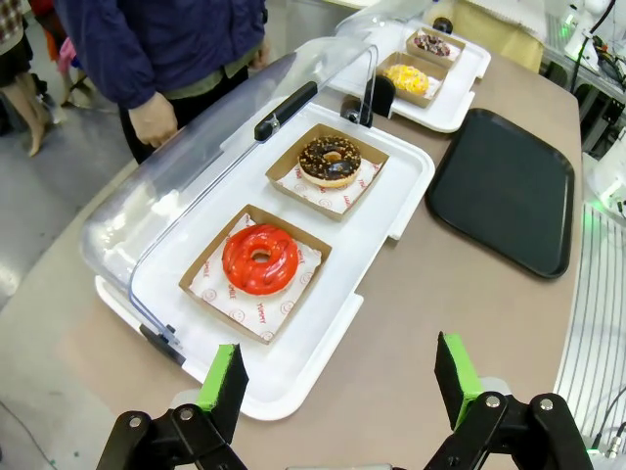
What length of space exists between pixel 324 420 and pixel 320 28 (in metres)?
1.459

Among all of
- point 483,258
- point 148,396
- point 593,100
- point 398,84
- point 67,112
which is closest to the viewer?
point 148,396

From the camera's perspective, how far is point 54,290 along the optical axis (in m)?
1.264

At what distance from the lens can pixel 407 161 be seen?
0.551m

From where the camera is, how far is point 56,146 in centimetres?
172.6

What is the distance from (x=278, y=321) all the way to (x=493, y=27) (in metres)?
1.562

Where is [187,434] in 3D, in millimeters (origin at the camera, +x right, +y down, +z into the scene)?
(-38, 52, 88)

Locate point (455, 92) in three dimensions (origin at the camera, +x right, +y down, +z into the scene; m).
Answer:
(0.296, -0.351, 0.680)

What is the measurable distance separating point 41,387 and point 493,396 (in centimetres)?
160.4

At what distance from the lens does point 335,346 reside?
0.383 meters

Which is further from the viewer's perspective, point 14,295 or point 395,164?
point 14,295

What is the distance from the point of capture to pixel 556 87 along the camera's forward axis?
0.804 metres

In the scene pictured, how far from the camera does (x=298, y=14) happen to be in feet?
4.186

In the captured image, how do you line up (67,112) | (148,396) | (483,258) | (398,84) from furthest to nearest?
(67,112) > (398,84) > (483,258) > (148,396)

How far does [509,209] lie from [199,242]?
0.490 meters

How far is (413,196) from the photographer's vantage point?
19.67 inches

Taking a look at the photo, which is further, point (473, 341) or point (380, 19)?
point (380, 19)

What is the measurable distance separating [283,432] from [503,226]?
0.440 meters

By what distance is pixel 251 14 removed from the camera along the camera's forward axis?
0.563 meters

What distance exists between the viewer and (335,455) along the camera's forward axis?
13.42 inches

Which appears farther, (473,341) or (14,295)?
(14,295)

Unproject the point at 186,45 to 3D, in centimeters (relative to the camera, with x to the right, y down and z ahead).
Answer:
(-23.0, -35.8, 50.7)

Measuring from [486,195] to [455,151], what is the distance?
0.106m
